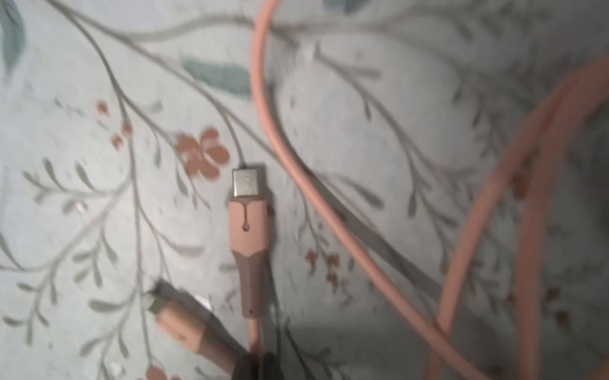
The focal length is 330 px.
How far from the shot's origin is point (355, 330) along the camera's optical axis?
101mm

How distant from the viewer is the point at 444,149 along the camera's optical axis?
0.315 ft

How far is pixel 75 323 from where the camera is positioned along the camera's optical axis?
0.10 m

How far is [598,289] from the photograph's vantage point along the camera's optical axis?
0.10m

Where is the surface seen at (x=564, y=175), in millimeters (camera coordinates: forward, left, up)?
(97, -67, 4)

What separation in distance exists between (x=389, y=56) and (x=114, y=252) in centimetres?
9.8

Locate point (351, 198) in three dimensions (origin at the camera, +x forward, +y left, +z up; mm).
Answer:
(97, -13, -2)

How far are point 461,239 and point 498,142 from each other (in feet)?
0.09

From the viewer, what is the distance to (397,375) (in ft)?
0.33

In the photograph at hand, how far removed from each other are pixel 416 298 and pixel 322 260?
0.03m

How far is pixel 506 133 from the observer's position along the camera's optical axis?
96mm

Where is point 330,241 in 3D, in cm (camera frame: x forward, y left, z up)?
(9.8, -0.7, -1.4)

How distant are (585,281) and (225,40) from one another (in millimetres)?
115

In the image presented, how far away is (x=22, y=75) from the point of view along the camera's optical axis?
3.68 inches

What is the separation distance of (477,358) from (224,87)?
0.10 metres

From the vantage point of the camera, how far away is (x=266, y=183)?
0.317ft

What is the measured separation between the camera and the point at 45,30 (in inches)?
3.64

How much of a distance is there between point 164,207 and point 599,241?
11.9 centimetres
